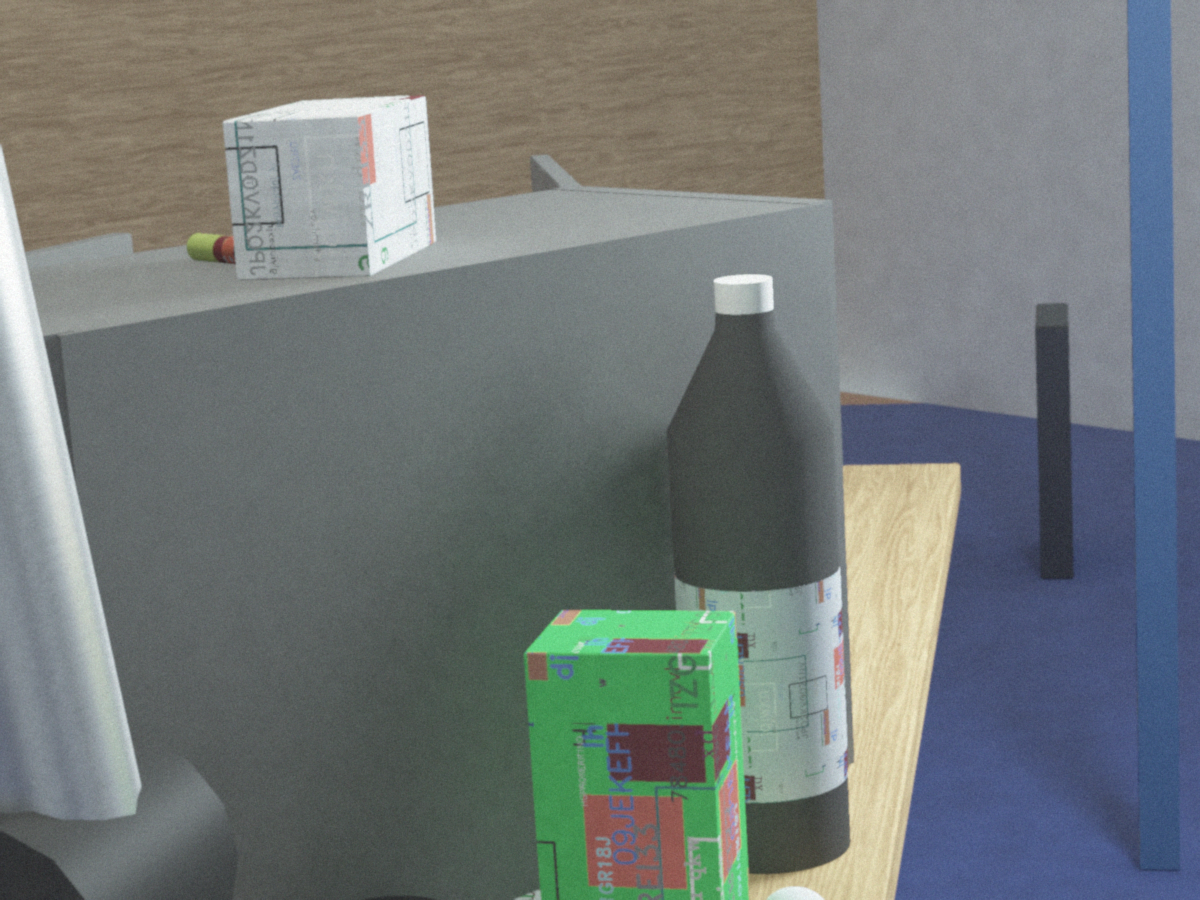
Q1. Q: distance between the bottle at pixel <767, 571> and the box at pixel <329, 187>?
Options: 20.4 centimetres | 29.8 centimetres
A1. 29.8 centimetres

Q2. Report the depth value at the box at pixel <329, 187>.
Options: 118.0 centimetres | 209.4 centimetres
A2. 118.0 centimetres

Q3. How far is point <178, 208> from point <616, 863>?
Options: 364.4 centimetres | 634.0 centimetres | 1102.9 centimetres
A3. 364.4 centimetres

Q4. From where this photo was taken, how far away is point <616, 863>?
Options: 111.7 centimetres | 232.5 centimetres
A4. 111.7 centimetres

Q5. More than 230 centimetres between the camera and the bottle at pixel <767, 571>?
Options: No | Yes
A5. No

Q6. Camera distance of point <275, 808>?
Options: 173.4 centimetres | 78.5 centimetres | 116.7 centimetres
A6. 116.7 centimetres

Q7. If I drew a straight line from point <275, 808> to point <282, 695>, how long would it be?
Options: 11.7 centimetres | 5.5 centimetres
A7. 5.5 centimetres

